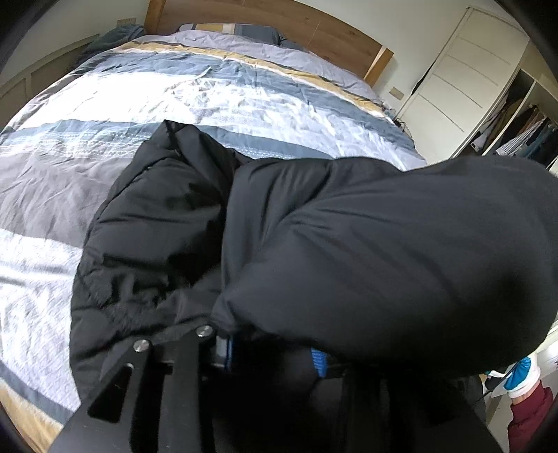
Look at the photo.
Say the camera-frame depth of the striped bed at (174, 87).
~0.383 metres

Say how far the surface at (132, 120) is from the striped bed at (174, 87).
~0.185 metres

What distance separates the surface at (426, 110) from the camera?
~1.311 metres

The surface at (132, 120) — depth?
~0.277 metres

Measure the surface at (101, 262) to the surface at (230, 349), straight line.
~0.110 metres

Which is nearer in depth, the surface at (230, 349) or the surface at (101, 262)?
the surface at (230, 349)

